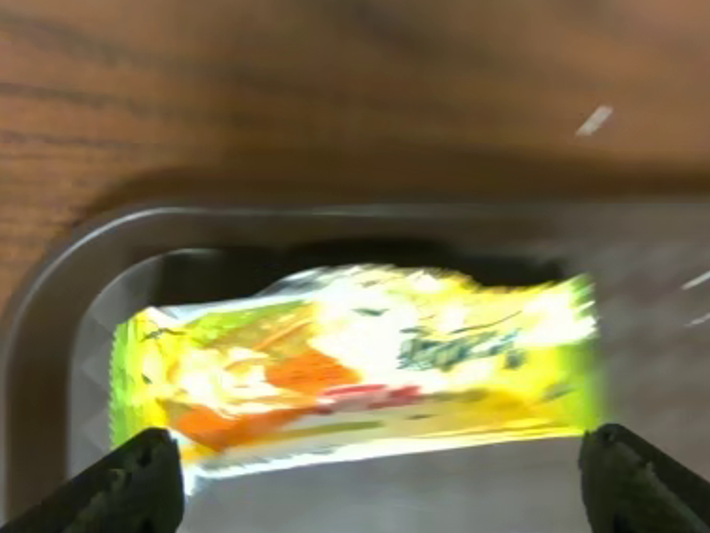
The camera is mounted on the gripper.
In the comparison between the spot at [298, 132] and the spot at [324, 409], the closer to the camera is the spot at [324, 409].
Weighing the spot at [183, 454] against the spot at [462, 486] for camera distance, the nearer is the spot at [183, 454].
The spot at [661, 240] has a depth from the camera of 19.3 centimetres.
Measured from the camera, the spot at [121, 179] is 18.1 centimetres away.
